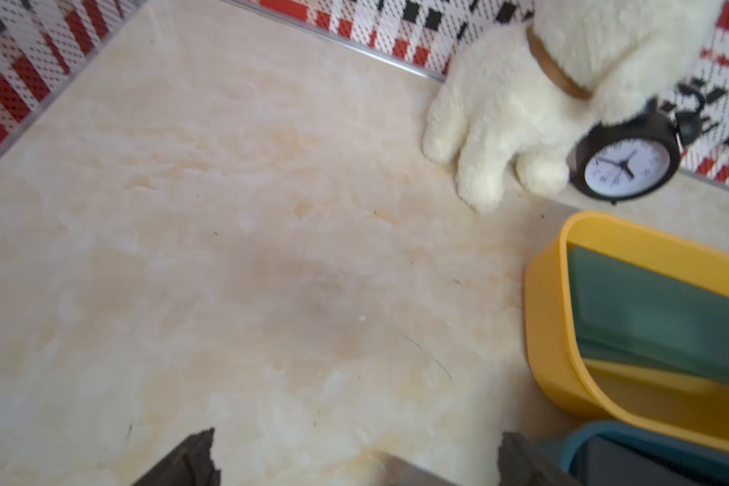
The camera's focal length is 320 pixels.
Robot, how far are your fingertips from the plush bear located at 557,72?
Approximately 0.295 metres.
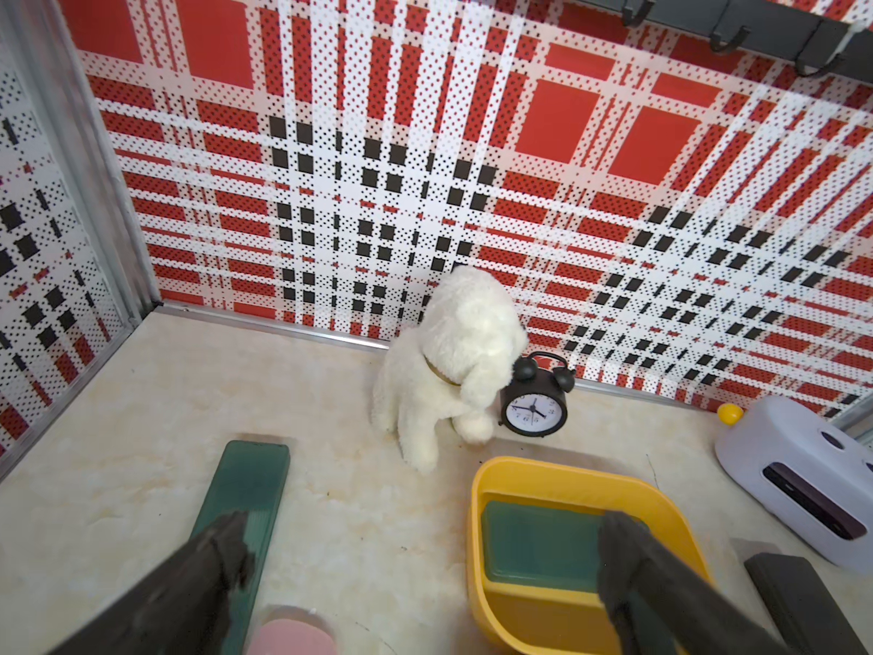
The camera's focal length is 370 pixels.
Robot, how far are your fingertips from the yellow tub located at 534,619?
Approximately 0.360 metres.
